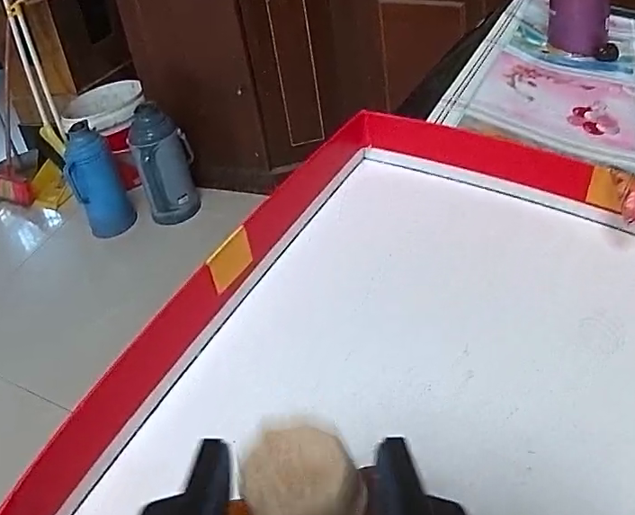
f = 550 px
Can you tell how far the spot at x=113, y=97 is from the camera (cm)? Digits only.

172.8

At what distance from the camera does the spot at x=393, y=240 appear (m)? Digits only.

0.250

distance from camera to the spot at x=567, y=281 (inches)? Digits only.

8.8

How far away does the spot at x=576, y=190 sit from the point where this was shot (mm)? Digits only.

253

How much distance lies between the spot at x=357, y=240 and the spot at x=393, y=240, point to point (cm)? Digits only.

1.6

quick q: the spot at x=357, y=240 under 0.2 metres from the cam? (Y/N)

N.

